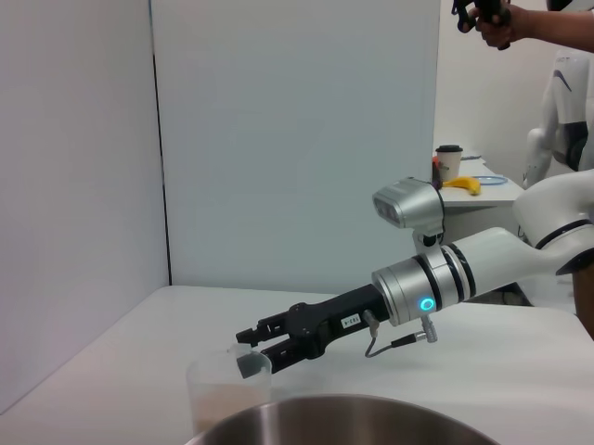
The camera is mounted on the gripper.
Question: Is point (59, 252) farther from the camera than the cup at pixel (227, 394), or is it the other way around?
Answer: Probably point (59, 252).

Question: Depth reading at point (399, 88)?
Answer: It's about 780 mm away.

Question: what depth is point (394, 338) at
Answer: Approximately 695 mm.

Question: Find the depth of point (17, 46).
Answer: Around 551 mm.

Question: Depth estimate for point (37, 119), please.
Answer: Its depth is about 586 mm.

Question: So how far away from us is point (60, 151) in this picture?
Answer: 626 mm, roughly.

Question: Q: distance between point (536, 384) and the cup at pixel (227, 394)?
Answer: Close to 331 mm.

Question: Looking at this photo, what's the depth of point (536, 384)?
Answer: Estimated at 585 mm.

